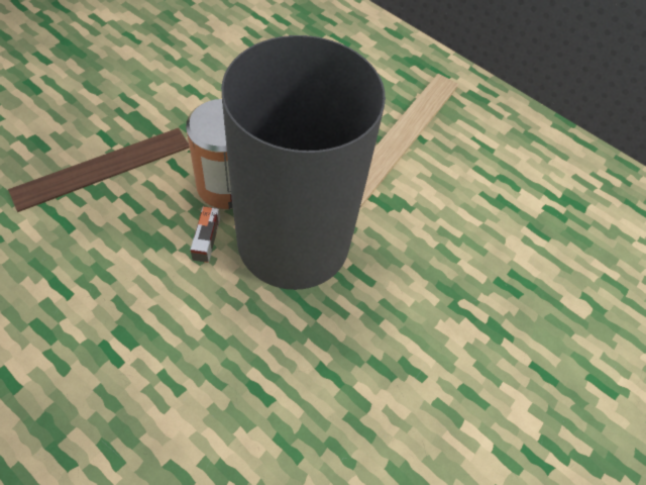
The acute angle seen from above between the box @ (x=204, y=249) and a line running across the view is 83 deg.
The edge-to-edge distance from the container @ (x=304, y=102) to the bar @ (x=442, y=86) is 2.0 centimeters.
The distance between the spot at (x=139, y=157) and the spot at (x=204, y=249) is 16.9 centimeters.
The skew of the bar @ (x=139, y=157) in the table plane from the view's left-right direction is 31 deg.
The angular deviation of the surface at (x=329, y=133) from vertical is 1 deg.
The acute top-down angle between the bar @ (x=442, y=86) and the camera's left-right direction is 56 deg.
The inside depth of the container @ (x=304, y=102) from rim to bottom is 22.6 centimeters.
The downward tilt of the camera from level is 58 deg.
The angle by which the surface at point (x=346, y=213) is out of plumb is 1 deg.
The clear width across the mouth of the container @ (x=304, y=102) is 13.0 centimeters.
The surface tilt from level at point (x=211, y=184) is 90 deg.
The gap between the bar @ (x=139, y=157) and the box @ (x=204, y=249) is 10.4 centimeters.
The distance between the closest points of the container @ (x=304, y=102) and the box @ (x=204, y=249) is 2.3 centimeters.
